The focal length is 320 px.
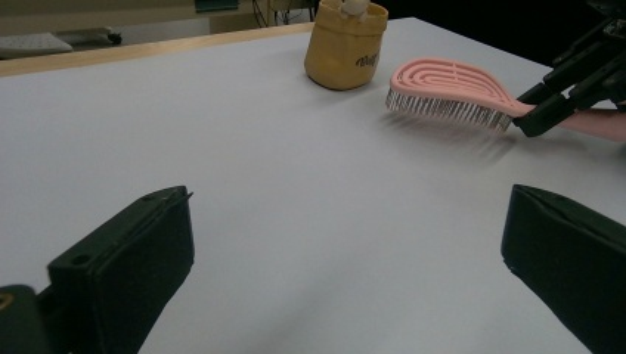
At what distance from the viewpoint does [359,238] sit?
0.199 m

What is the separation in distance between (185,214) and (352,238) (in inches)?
5.16

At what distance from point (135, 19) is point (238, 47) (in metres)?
1.144

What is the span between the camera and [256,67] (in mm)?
375

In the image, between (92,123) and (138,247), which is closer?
(138,247)

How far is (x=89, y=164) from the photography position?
0.218 metres

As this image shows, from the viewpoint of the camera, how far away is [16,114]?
250mm

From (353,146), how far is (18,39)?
1.884 meters

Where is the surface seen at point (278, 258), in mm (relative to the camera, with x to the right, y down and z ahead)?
(-20, 46, 180)

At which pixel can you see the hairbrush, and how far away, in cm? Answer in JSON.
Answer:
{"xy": [451, 89], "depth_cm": 27.2}

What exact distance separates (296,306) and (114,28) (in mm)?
2244

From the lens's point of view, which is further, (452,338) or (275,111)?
(275,111)

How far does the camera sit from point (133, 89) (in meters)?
0.302

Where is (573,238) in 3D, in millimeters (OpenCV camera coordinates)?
(56, 13, 68)

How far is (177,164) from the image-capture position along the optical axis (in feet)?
0.752

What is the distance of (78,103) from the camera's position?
271 millimetres

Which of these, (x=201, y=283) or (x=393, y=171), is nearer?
(x=201, y=283)

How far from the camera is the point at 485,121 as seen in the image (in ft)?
0.954
